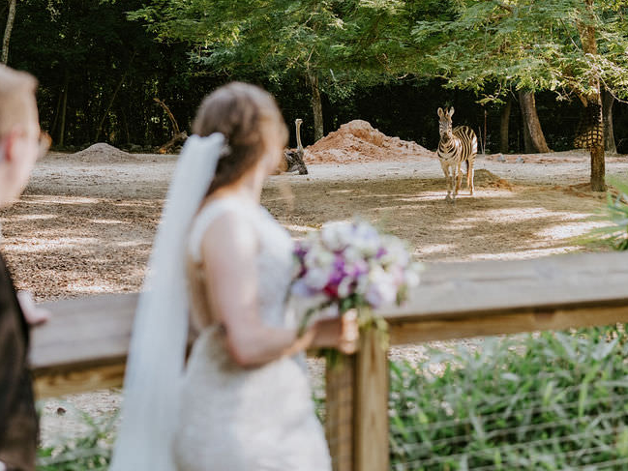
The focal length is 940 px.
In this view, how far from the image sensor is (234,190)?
6.90 feet

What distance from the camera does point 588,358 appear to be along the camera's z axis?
3.53 meters

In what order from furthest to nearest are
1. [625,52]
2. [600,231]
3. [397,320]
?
[625,52] → [600,231] → [397,320]

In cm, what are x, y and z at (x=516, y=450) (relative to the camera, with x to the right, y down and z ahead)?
(66, 70, 309)

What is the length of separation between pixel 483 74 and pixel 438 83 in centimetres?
1623

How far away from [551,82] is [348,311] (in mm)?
11230

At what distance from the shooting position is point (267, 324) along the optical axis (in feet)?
6.98

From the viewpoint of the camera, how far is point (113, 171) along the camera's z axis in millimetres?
20038

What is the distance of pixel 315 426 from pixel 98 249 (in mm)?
8842

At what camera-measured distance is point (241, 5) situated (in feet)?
48.2

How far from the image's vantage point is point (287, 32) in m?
14.0

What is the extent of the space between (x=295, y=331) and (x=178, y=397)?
1.03 feet

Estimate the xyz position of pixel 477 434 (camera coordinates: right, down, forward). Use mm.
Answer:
(533, 650, 3068)

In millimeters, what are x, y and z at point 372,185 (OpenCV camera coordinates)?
(1059, -918, 17260)

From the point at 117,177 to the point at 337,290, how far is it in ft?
56.0

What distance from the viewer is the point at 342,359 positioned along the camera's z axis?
2.48 m

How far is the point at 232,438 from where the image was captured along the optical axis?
209 centimetres

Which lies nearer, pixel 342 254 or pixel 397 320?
pixel 342 254

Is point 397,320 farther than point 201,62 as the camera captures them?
No

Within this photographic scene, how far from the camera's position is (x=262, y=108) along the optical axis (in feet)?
6.90

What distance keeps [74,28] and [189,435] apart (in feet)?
92.0

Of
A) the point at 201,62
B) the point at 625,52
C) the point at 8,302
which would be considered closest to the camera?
the point at 8,302
